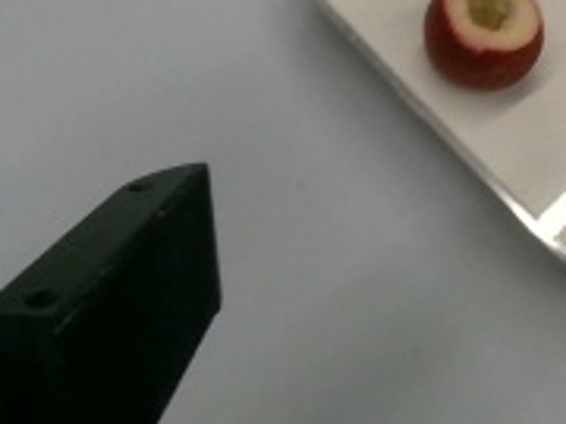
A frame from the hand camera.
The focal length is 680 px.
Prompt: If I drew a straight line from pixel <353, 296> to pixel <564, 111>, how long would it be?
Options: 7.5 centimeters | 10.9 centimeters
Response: 7.5 centimeters

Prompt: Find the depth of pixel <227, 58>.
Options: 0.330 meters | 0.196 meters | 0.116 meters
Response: 0.196 meters

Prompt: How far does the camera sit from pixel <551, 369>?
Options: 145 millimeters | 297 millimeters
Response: 145 millimeters

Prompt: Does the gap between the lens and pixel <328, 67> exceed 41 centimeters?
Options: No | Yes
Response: No

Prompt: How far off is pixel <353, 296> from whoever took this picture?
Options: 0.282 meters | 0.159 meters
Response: 0.159 meters

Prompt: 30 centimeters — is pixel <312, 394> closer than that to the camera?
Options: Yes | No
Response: Yes

